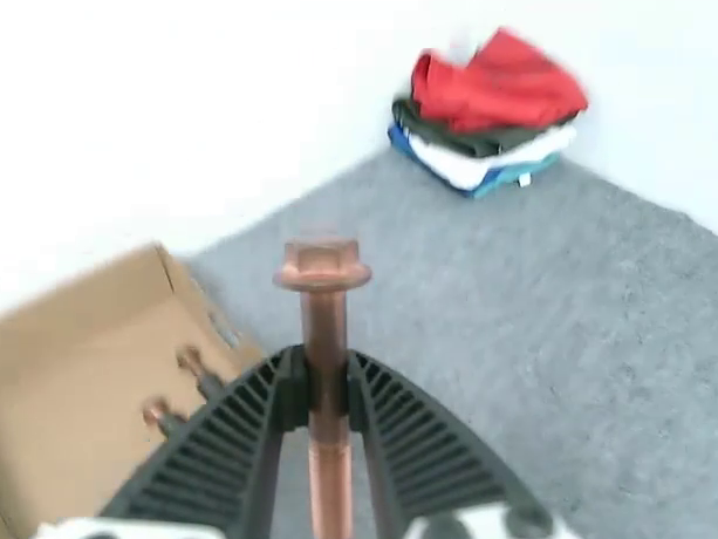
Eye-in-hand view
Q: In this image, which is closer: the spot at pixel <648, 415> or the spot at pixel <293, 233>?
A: The spot at pixel <648, 415>, by the look of it.
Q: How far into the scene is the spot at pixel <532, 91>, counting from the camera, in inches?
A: It's about 23.9 in away.
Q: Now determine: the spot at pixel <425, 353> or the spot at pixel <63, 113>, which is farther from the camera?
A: The spot at pixel <425, 353> sits farther back.
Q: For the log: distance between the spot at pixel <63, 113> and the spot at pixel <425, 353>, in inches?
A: Just about 13.3 in.
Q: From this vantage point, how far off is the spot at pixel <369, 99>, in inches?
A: That's 23.7 in.
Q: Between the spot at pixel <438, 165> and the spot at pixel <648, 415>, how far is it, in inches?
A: About 12.6 in apart.
